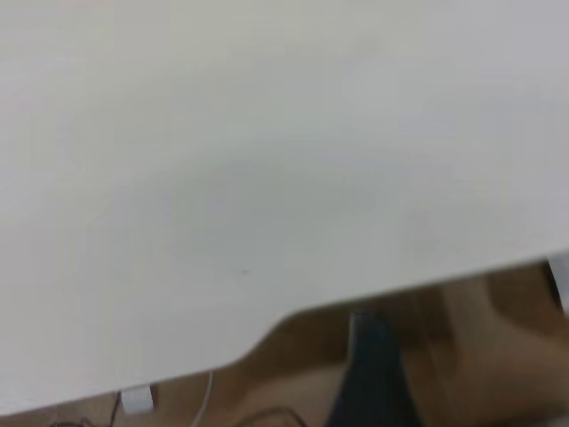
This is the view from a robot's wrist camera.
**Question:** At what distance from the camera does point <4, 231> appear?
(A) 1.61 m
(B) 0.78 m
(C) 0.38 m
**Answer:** (C)

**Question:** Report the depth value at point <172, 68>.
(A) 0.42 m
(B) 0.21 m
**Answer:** (A)

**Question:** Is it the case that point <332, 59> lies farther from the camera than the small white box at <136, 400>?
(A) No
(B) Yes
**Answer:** (B)

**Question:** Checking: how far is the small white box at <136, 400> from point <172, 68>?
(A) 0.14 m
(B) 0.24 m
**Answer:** (B)

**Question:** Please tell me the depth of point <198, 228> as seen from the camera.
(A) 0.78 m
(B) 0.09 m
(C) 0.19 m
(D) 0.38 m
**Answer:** (D)

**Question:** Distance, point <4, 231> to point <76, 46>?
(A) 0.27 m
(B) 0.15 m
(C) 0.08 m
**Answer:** (B)

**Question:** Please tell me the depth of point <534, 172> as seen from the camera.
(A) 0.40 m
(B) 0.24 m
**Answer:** (A)

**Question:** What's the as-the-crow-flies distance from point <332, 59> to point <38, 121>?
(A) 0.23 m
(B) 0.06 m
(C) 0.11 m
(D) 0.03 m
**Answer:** (A)

